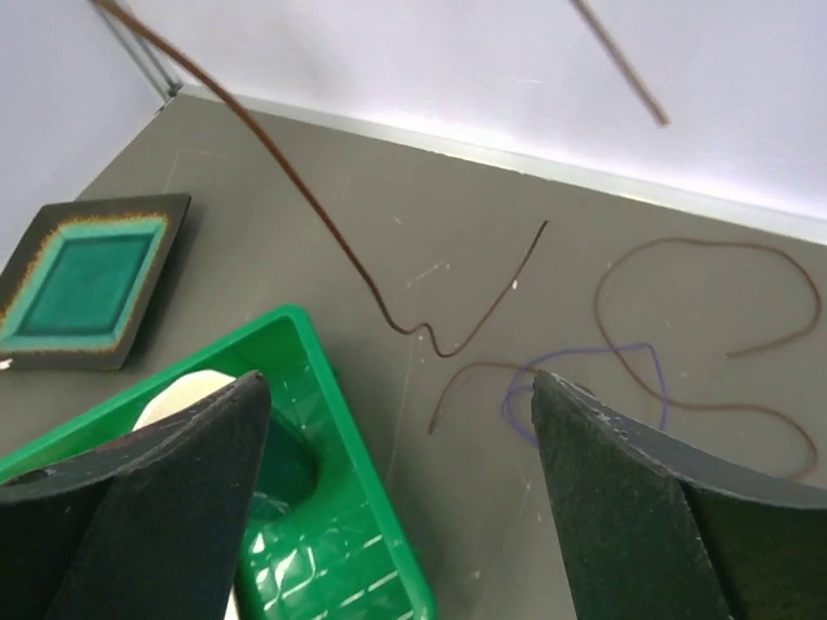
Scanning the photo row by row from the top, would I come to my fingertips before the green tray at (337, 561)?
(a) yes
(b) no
(a) yes
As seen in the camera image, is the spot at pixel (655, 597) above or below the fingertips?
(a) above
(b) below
(b) below
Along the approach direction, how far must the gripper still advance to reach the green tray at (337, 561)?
1.1 centimetres
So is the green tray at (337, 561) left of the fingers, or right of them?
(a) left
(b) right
(a) left
